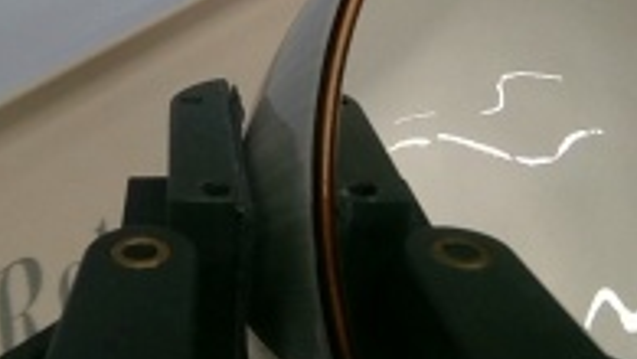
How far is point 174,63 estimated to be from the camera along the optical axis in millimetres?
209

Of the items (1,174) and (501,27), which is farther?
(1,174)

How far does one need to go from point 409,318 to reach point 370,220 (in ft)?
0.034

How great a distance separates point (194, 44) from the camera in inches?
8.42

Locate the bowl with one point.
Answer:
[619,115]

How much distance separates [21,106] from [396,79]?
10.5 centimetres

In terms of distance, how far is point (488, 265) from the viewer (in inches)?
2.86

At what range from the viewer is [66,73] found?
0.185m

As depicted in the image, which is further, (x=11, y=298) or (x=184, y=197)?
(x=11, y=298)

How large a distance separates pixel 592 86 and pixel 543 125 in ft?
0.035

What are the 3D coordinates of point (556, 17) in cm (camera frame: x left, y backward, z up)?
(-3.5, -11.2, 2.4)

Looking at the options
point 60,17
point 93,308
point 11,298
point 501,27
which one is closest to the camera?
point 93,308

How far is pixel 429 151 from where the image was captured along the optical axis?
0.142 meters

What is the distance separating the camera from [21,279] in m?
0.171

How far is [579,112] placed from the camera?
123 mm

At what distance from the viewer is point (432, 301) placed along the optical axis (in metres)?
0.067

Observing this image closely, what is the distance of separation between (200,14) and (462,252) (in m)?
0.157

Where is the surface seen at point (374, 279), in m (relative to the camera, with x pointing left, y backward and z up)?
(-0.005, -0.077, -0.010)
